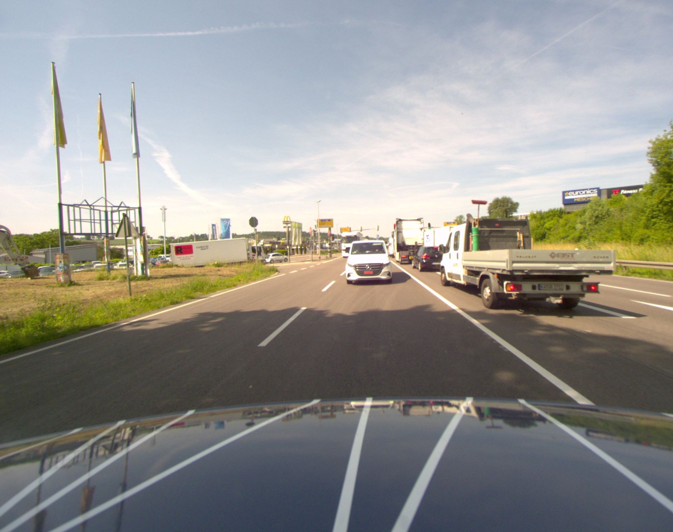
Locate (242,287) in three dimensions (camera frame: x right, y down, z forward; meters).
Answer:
(-4.30, 0.95, 14.65)

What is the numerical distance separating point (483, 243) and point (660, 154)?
41.6 meters

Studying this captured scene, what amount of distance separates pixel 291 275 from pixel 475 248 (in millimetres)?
12911

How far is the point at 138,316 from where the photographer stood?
8.88 m

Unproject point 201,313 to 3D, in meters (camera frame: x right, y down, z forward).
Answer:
(-3.68, 1.30, 8.84)

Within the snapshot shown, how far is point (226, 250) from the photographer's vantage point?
110ft

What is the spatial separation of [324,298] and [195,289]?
5802mm

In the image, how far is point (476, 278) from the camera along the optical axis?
7984mm

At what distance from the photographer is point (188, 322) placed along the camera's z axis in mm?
7768

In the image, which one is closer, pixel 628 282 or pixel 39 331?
pixel 39 331

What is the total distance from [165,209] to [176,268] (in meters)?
42.2

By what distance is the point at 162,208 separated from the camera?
62756mm

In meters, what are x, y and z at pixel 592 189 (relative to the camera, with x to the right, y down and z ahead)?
(57.68, -16.93, 59.53)

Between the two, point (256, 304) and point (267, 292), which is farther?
point (267, 292)

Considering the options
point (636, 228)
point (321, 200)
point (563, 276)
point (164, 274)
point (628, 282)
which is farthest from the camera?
point (321, 200)

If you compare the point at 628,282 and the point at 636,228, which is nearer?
the point at 628,282

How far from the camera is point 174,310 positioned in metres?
9.66

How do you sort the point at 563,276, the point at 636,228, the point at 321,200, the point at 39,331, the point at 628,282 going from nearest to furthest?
the point at 563,276 < the point at 39,331 < the point at 628,282 < the point at 636,228 < the point at 321,200

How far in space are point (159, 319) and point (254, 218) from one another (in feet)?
63.4

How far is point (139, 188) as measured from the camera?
18590 millimetres

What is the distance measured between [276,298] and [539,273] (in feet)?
26.4

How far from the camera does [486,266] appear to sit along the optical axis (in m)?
6.42

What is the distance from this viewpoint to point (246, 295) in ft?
38.7
